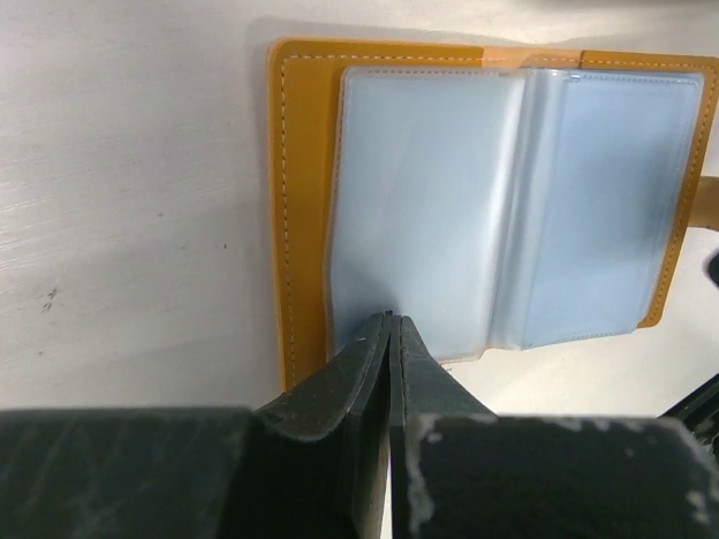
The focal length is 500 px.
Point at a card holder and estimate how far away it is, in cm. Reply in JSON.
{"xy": [509, 169], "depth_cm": 15.1}
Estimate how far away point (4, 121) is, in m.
0.089
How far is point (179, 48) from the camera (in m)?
0.099
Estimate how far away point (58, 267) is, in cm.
10.2
